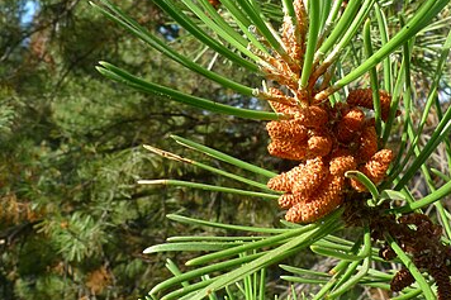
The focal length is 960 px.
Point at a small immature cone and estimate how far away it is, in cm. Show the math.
Pixel: (318, 203)
Opposite edges: (290, 222), (342, 185)
Apparent size = sqrt((342 - 290)^2 + (222 - 185)^2) = 64 px
True size ≈ 1.4 cm
Depth = focal length * true size / apparent size = 960 * 1.4 / 64 = 21.0 cm
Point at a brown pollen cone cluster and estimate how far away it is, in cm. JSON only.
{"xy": [319, 133], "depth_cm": 21.6}
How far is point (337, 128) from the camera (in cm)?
21.9
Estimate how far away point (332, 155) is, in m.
0.217
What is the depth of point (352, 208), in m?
0.225
